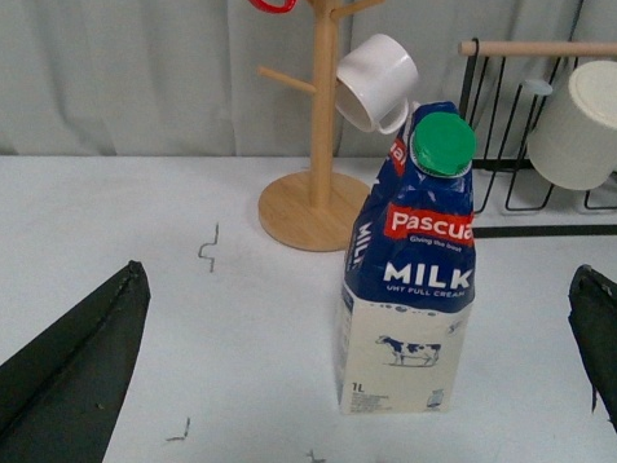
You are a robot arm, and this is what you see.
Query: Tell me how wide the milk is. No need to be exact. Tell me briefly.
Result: Around 0.07 m across.
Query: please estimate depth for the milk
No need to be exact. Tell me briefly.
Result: I'd estimate 0.27 m.
